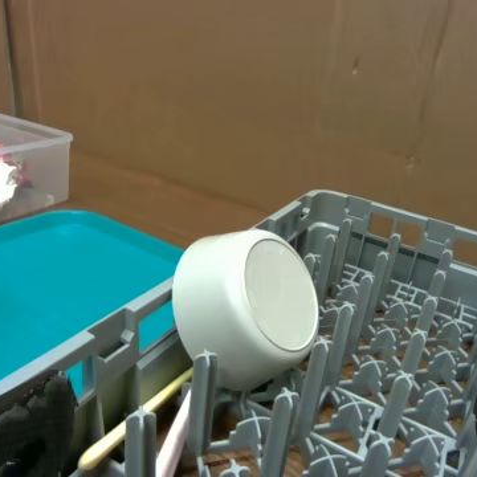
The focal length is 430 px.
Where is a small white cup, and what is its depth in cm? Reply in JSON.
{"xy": [244, 296], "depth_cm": 26.9}
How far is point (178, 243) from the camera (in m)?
0.57
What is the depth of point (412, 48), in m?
0.54
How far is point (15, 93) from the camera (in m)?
0.97
